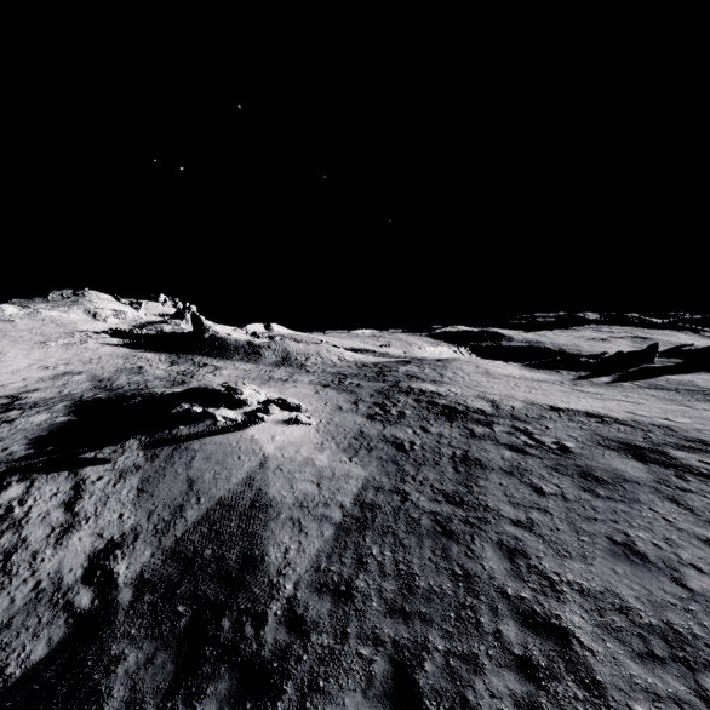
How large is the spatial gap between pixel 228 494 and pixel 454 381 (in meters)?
20.0

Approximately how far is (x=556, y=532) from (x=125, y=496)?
12.4 meters

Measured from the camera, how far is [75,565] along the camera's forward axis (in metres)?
9.56

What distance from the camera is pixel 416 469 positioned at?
532 inches

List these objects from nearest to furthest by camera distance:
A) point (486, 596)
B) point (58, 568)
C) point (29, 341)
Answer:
1. point (486, 596)
2. point (58, 568)
3. point (29, 341)

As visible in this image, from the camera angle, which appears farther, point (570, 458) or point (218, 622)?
point (570, 458)

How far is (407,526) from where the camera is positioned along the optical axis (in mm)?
10233

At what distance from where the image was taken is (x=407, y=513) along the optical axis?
10823 millimetres

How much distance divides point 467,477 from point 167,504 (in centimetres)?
937

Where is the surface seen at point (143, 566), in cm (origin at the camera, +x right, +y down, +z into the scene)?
(-518, 521, 973)

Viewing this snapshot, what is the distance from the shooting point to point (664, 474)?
12.1 m

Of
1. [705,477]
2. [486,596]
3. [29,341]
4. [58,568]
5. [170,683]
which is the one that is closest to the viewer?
[170,683]

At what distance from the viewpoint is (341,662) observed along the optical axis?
670cm

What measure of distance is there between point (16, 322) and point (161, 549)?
174 feet

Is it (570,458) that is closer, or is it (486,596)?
(486,596)

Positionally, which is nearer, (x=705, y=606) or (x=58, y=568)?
(x=705, y=606)

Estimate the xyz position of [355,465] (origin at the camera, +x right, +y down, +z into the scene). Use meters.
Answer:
(0.05, 4.02, 14.02)

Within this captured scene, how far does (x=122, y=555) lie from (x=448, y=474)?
9.56 m

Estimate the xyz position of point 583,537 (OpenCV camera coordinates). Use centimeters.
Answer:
(552, 441, 923)

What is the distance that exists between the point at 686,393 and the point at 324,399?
82.2ft

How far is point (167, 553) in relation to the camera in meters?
10.1

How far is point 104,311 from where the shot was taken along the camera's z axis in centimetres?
6027

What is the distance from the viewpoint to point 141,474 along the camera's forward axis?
13379 millimetres
